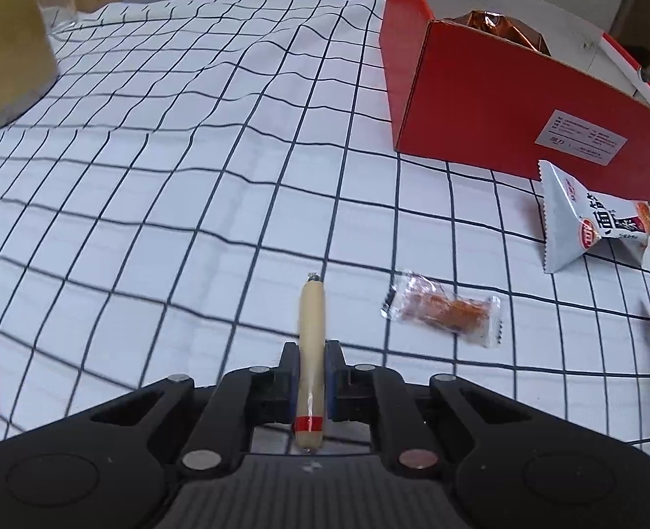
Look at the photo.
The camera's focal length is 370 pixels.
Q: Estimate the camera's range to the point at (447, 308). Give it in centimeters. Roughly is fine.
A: Close to 18 centimeters.
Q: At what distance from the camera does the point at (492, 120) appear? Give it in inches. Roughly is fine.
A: About 9 inches from the camera.
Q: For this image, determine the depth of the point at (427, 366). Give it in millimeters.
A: It's 178 millimeters away.
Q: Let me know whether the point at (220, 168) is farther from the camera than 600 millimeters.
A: No.
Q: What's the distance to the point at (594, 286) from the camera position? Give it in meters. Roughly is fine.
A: Its depth is about 0.21 meters.
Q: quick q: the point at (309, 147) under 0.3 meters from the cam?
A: Yes.
